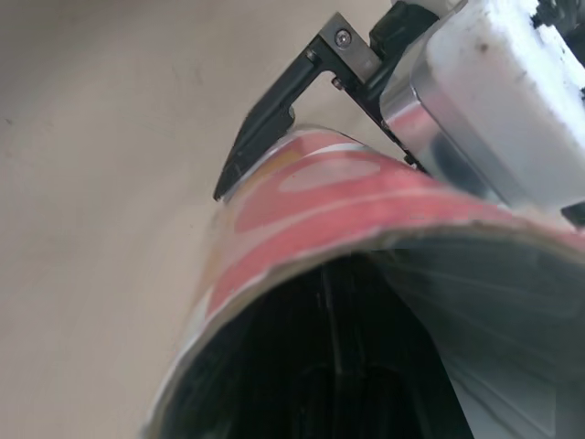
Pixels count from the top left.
With the spot at pixel column 355, row 338 set to zero depth, the spot at pixel column 238, row 153 sits at 0.075 m.
The camera sees the spot at pixel column 209, row 64 at a depth of 0.163 m.
The distance separating the spot at pixel column 320, row 303 and the spot at pixel column 355, row 338 is roughly 0.009 m.
The spot at pixel column 143, row 88 lies at a distance from the spot at pixel column 397, row 109 of about 0.127 m.
From the lens, the spot at pixel column 281, row 132 is about 0.131 m away.
The distance between the lens and the spot at pixel column 143, row 88 is 0.151 m.
In this image, the depth of the spot at pixel column 320, row 303 is roughly 0.065 m.
From the spot at pixel column 238, row 153 to the spot at pixel column 209, row 64 it is 0.057 m.
